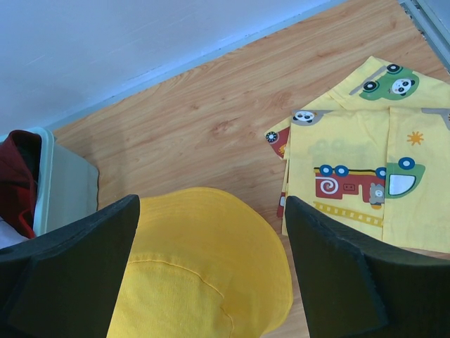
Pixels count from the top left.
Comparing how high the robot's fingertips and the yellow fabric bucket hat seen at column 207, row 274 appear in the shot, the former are higher.
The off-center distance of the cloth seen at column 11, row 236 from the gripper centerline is 25.1 centimeters to the left.
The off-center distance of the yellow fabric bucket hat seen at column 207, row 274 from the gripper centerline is 0.6 centimeters to the left.
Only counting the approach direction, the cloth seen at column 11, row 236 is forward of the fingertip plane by 6.7 centimeters.
